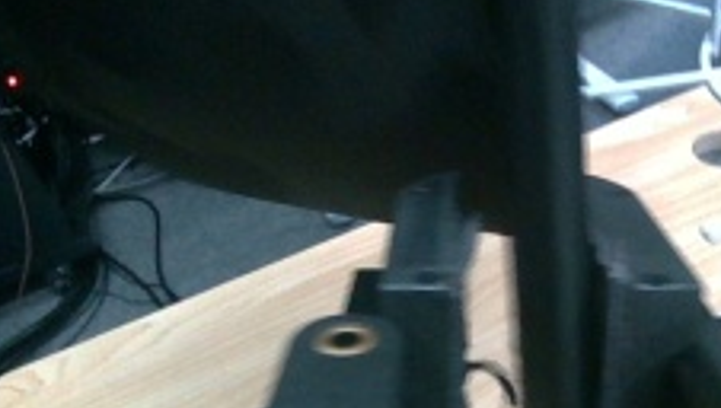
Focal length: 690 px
farther from viewpoint the surface at (713, 368) vs the surface at (43, 259)	the surface at (43, 259)
closest to lens, the surface at (106, 189) or the surface at (240, 361)	the surface at (240, 361)
closest to lens, the surface at (706, 176) or the surface at (74, 250)	the surface at (706, 176)
the surface at (208, 250) depth value	1.6m
distance the surface at (713, 368) to the surface at (240, 361)	0.4m
true distance the surface at (74, 250) to the surface at (106, 189)	0.4m
